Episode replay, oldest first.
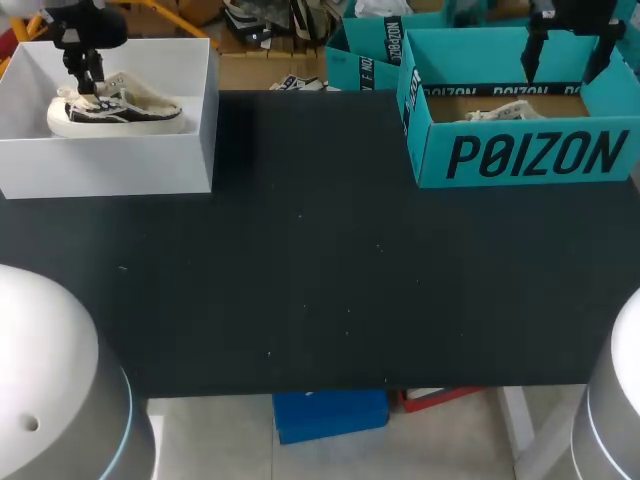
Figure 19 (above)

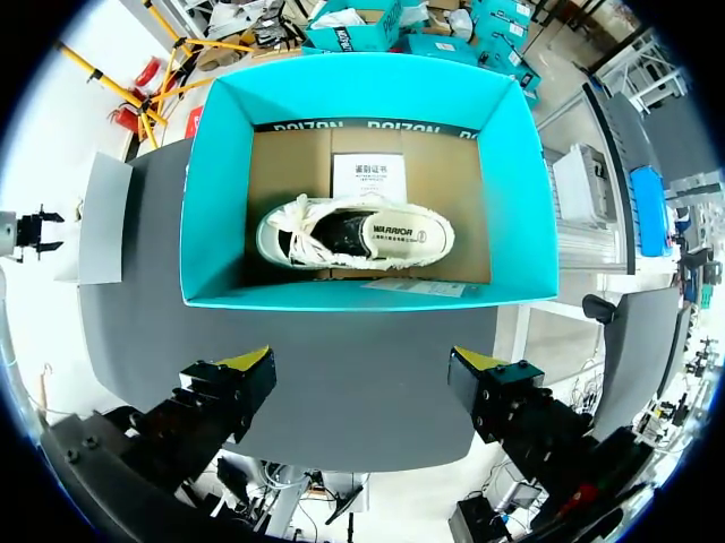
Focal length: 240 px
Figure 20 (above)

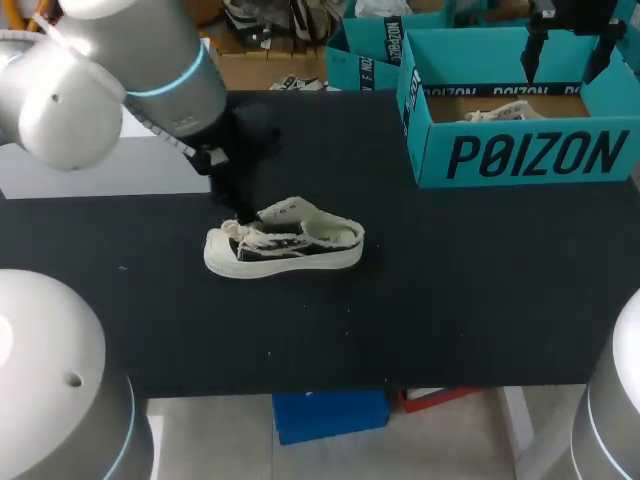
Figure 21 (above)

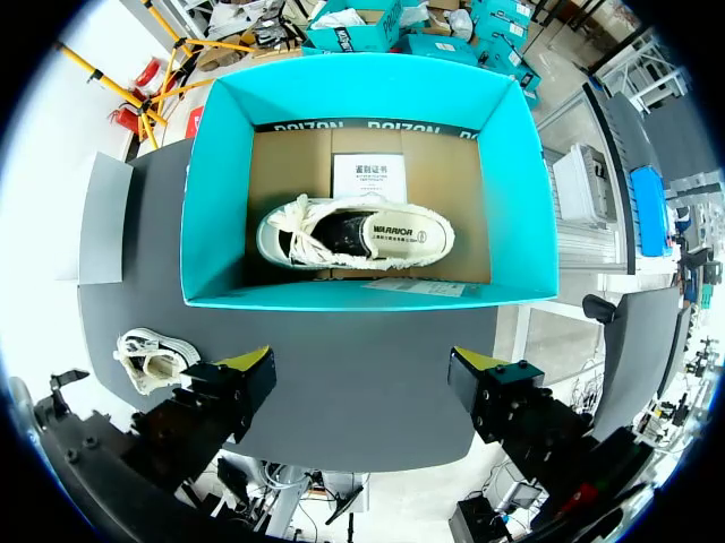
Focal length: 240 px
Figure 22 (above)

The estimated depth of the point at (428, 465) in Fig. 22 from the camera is 357 mm.
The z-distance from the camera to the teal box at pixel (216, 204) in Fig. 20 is 253 mm.
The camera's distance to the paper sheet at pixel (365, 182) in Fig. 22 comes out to 347 mm.
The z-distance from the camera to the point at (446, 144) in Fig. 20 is 340 mm.
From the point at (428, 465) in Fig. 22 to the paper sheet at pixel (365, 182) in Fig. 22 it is 556 mm.
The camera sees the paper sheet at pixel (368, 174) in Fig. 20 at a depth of 346 mm.
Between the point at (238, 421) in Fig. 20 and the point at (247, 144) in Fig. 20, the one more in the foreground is the point at (238, 421) in Fig. 20.
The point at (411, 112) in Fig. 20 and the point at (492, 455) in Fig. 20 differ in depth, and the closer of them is the point at (411, 112) in Fig. 20.
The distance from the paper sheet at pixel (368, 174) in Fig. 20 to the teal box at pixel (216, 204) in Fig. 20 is 223 mm.
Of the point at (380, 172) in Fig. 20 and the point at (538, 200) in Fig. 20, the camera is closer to the point at (538, 200) in Fig. 20.
